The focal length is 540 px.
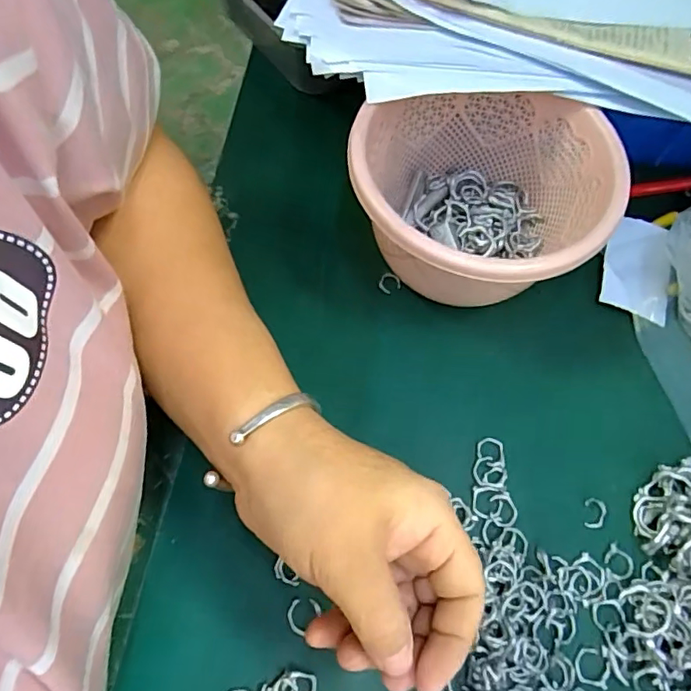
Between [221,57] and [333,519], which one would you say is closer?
[333,519]

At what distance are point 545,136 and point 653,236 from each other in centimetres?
10.7

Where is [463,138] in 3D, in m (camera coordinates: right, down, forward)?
(0.079, -0.138, 0.362)

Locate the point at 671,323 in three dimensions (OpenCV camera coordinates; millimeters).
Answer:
(216, -15, 350)

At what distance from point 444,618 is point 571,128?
27.9 centimetres

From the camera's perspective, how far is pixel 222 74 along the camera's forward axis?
1595 mm

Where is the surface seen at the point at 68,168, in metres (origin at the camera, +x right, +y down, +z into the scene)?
(-0.094, -0.060, 0.187)

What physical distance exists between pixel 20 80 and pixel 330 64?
0.187m

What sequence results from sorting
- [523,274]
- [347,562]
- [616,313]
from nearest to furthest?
1. [347,562]
2. [523,274]
3. [616,313]

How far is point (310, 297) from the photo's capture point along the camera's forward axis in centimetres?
36.3

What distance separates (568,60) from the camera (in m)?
0.306

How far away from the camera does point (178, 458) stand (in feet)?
1.002

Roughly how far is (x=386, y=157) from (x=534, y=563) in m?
0.256

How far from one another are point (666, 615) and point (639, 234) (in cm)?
24.0

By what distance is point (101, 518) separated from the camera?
0.645 ft

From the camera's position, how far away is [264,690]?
257mm

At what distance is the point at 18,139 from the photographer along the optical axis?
0.160m

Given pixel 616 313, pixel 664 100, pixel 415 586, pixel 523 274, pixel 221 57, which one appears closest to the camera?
pixel 415 586

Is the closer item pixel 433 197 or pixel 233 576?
pixel 233 576

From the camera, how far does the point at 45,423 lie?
0.171 metres

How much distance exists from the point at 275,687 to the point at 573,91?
0.351 m

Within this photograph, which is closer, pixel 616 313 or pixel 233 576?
pixel 233 576

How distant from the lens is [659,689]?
0.263 metres
